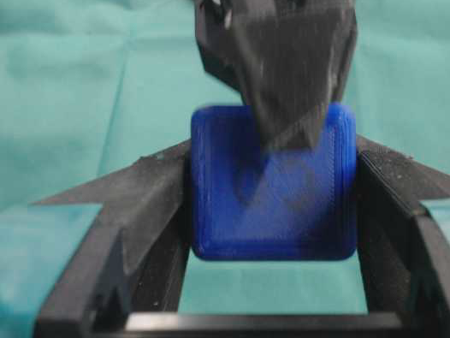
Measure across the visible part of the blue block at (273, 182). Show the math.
Physical size ~ 4.3 cm
Edges: (192, 182), (352, 182)
Apparent size = 352 - 192 = 160 px
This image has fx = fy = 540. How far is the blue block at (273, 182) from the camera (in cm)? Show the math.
Distance = focal length * physical size / apparent size = 540 * 4.3 / 160 = 14.5 cm
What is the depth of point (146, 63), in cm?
54.5
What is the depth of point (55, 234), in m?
0.09
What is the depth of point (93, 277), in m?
0.09
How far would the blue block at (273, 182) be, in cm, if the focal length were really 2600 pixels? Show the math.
Distance = focal length * physical size / apparent size = 2600 * 4.3 / 160 = 69.9 cm
